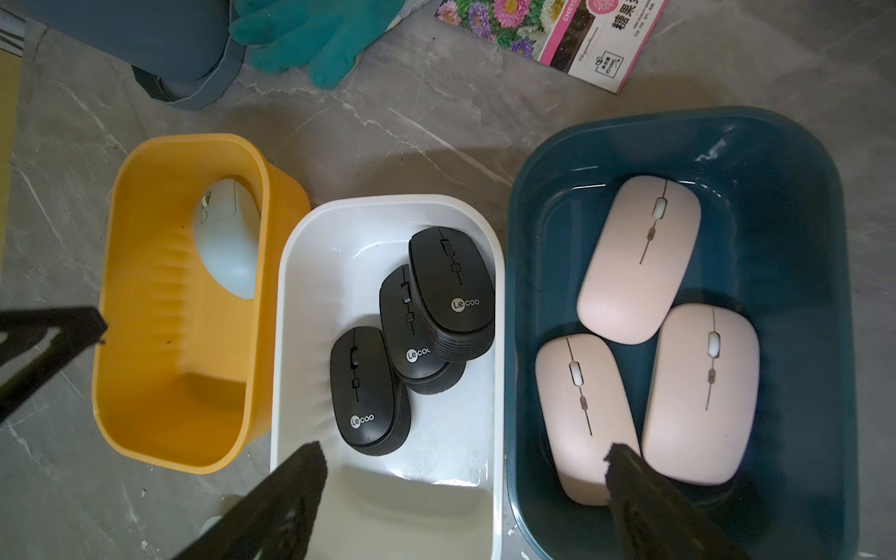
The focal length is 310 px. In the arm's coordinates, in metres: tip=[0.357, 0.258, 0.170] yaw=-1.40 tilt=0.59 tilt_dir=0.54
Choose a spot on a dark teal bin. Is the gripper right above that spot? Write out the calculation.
Dark teal bin: at (766, 267)
Going straight down, the gripper lands at: (493, 384)
Gap right in the picture ≈ 0.167 m
Gap up in the picture ≈ 0.068 m
Picture right, in the arm's axes = (cos(yaw), sin(yaw)) = (cos(-1.40), sin(-1.40)) = (0.170, -0.985)
Picture up, in the arm's axes = (-sin(yaw), cos(yaw)) = (0.985, 0.170)
Move = gap right · picture right + gap up · picture up = 0.167 · (0.170, -0.985) + 0.068 · (0.985, 0.170) = (0.095, -0.153) m
New position = tip + move = (0.357, 0.258) + (0.095, -0.153) = (0.452, 0.105) m
Distance to move = √(0.095² + (-0.153)²) = 0.180 m
Lined up (within 0.02 m)? 0.180 ≥ 0.02, so no
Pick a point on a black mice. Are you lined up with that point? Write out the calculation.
Black mice: at (371, 403)
Going straight down, the gripper lands at: (493, 384)
Gap right in the picture ≈ -0.098 m
Gap up in the picture ≈ -0.026 m
Picture right, in the arm's axes = (cos(yaw), sin(yaw)) = (cos(-1.40), sin(-1.40)) = (0.170, -0.985)
Picture up, in the arm's axes = (-sin(yaw), cos(yaw)) = (0.985, 0.170)
Move = gap right · picture right + gap up · picture up = -0.098 · (0.170, -0.985) + (-0.026) · (0.985, 0.170) = (-0.042, 0.092) m
New position = tip + move = (0.357, 0.258) + (-0.042, 0.092) = (0.315, 0.350) m
Distance to move = √((-0.042)² + 0.092²) = 0.101 m
Lined up (within 0.02 m)? 0.101 ≥ 0.02, so no
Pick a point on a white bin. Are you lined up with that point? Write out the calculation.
White bin: at (415, 502)
Going straight down, the gripper lands at: (493, 384)
Gap right in the picture ≈ -0.073 m
Gap up in the picture ≈ -0.108 m
Picture right, in the arm's axes = (cos(yaw), sin(yaw)) = (cos(-1.40), sin(-1.40)) = (0.170, -0.985)
Picture up, in the arm's axes = (-sin(yaw), cos(yaw)) = (0.985, 0.170)
Move = gap right · picture right + gap up · picture up = -0.073 · (0.170, -0.985) + (-0.108) · (0.985, 0.170) = (-0.119, 0.054) m
New position = tip + move = (0.357, 0.258) + (-0.119, 0.054) = (0.238, 0.312) m
Distance to move = √((-0.119)² + 0.054²) = 0.131 m
Lined up (within 0.02 m)? 0.131 ≥ 0.02, so no
